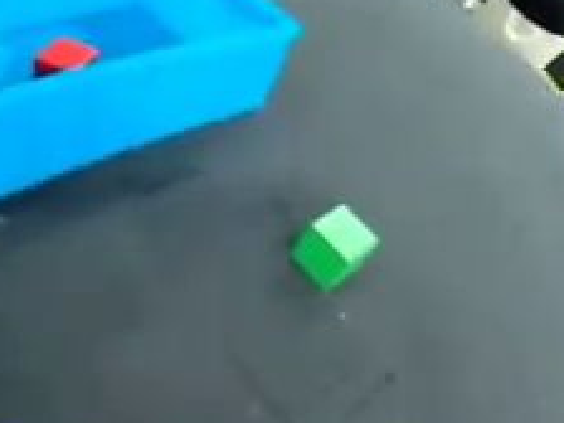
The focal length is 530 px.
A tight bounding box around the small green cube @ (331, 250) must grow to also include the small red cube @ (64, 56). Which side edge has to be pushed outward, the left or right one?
Left.

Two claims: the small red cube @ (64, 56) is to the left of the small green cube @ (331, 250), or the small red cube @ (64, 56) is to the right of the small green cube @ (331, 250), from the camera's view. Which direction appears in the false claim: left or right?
Right.

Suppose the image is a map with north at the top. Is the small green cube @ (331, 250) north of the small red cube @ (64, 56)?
No.

